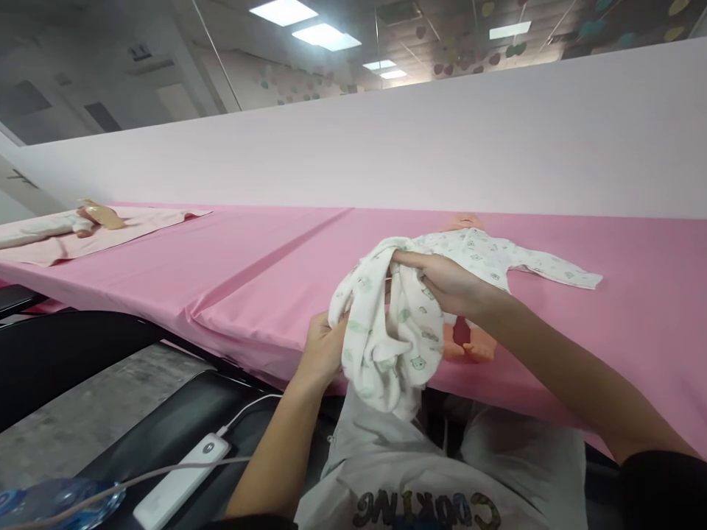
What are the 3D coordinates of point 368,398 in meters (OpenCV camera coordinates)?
(0.016, 0.173, 0.225)

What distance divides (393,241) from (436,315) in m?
0.103

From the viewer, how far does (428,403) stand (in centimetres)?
62.8

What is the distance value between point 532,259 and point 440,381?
0.371 meters

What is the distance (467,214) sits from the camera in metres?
0.557

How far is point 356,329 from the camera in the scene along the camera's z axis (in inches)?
8.17

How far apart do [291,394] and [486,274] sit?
36.6 centimetres

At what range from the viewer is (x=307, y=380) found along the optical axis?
0.236 metres

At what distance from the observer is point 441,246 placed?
0.471m

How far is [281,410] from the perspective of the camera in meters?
0.240

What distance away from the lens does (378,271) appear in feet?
0.663

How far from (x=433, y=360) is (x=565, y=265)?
437 mm

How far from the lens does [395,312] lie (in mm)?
229

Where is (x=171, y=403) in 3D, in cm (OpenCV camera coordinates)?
(-46.2, 46.9, 64.7)

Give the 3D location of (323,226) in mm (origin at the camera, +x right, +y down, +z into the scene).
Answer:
(-106, -189, 872)

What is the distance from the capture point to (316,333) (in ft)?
0.818

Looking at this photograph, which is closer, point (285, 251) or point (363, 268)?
point (363, 268)

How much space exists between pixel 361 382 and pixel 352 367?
0.021 metres

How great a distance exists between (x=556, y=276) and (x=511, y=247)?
0.116 meters
